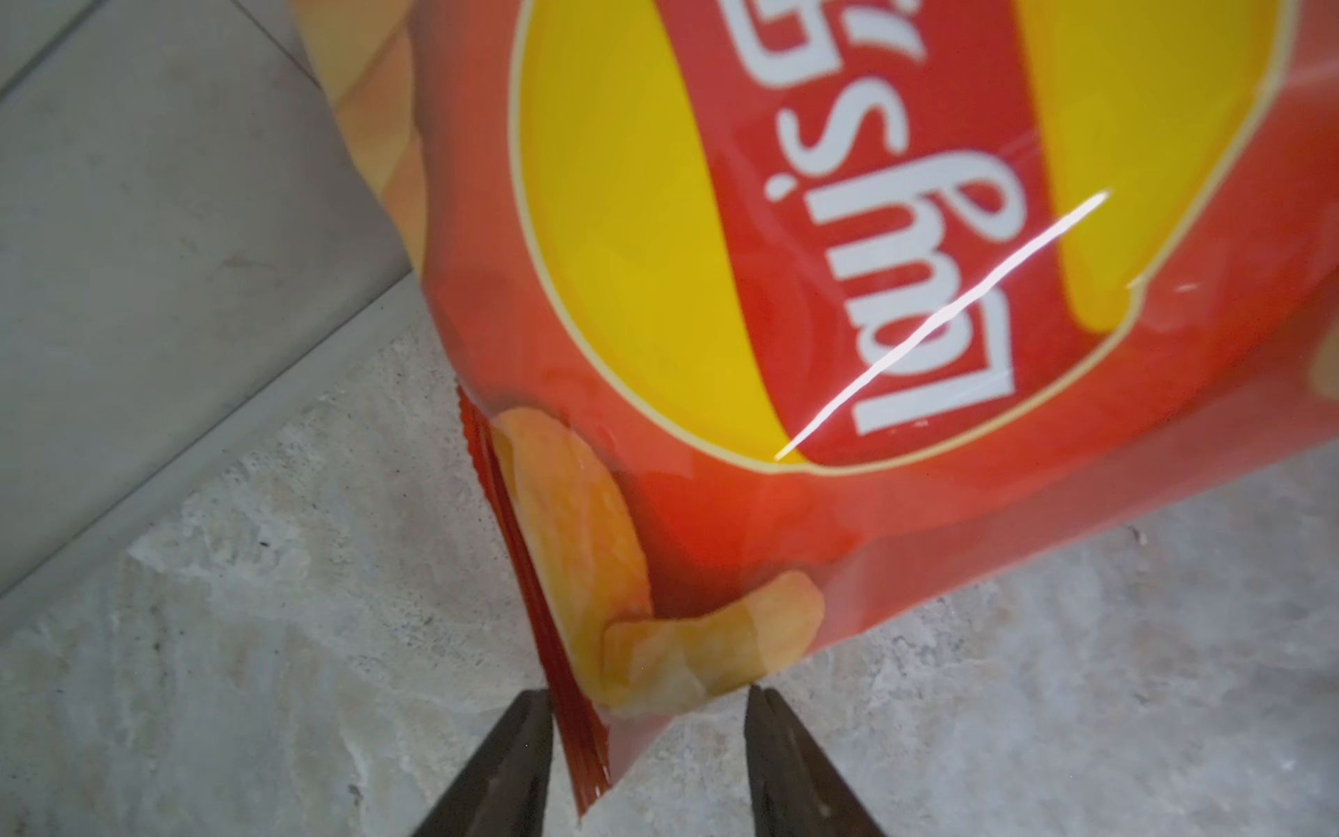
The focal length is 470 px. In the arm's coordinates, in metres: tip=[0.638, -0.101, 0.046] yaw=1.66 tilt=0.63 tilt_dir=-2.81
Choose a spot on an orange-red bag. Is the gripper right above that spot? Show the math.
Orange-red bag: at (881, 286)
Going straight down, the gripper lands at: (670, 662)
Error right in the image ~ 0.039 m
Error up in the image ~ 0.065 m
Image right, in the arm's axes = (cos(yaw), sin(yaw)) = (cos(1.66), sin(1.66)) = (-0.089, 0.996)
Image up, in the arm's axes = (-sin(yaw), cos(yaw)) = (-0.996, -0.089)
Move = error right * image right + error up * image up = 0.039 * (-0.089, 0.996) + 0.065 * (-0.996, -0.089) = (-0.068, 0.033) m
New position = tip + move = (0.638, -0.101) + (-0.068, 0.033) = (0.570, -0.068) m
Length of the move = sqrt((-0.068)**2 + 0.033**2) = 0.076 m
Lined up (within 0.02 m)? 0.076 >= 0.02, so no
